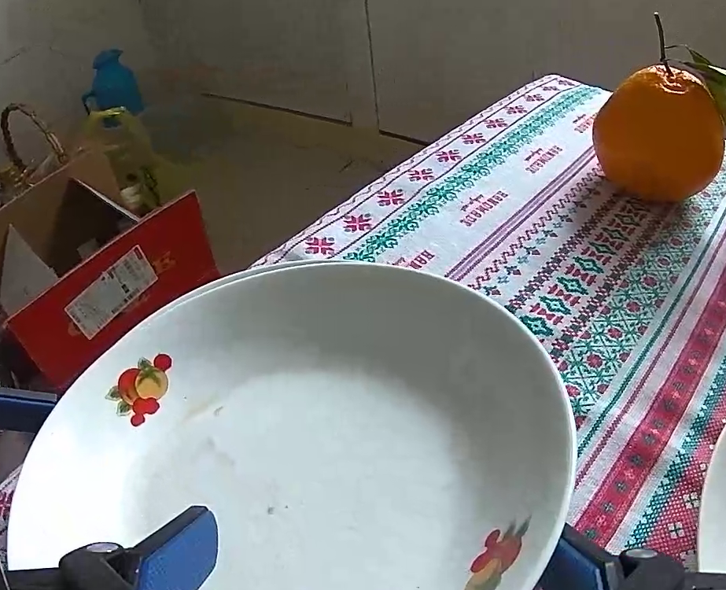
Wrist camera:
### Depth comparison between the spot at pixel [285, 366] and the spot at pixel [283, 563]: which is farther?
the spot at pixel [285, 366]

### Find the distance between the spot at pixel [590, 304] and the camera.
26.0 cm

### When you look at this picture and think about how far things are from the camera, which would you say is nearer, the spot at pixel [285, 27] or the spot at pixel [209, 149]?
the spot at pixel [285, 27]

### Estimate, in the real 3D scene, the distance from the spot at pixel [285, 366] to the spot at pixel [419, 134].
114.2 cm

